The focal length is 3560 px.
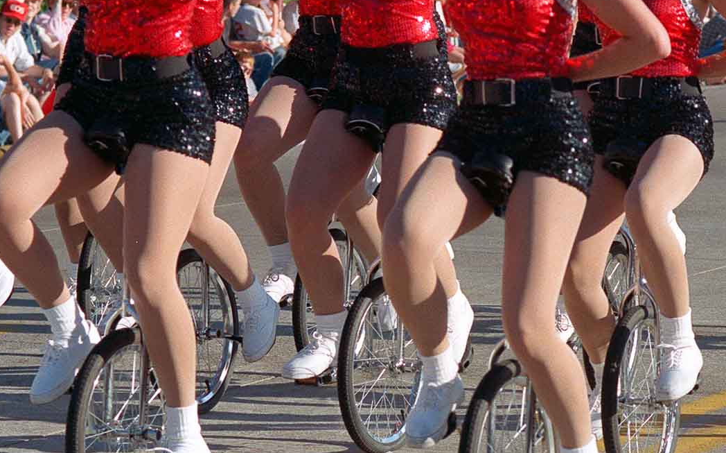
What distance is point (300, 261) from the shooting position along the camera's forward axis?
14.0m

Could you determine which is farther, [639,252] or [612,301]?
[612,301]

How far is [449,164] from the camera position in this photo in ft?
33.7

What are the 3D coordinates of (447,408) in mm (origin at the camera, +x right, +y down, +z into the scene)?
(264, 564, 11074)

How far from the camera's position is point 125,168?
1120 cm

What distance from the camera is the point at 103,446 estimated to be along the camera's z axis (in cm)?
1097

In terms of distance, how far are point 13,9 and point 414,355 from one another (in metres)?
17.6

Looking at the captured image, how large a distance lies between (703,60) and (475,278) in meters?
7.88

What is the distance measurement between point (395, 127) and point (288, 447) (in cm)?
135

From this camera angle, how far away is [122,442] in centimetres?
1103

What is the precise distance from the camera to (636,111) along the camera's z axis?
12199 mm

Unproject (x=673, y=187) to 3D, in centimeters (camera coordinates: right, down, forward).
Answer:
(103, -13, 1180)

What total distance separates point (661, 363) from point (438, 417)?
1244mm

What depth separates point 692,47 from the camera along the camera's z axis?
40.8 feet

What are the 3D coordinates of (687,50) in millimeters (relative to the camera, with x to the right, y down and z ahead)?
(1128, -612, 12347)

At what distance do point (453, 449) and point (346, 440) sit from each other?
1.45 feet

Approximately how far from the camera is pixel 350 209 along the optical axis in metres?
15.0

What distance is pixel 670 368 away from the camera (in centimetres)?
1195

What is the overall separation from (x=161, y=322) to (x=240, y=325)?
3644 mm

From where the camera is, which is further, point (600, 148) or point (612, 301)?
point (612, 301)

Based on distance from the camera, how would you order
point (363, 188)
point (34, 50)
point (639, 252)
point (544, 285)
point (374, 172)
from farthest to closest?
point (34, 50) > point (374, 172) > point (363, 188) > point (639, 252) > point (544, 285)

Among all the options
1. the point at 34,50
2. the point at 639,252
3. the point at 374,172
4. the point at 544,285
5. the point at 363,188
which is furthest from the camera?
the point at 34,50

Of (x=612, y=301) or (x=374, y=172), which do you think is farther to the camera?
(x=374, y=172)
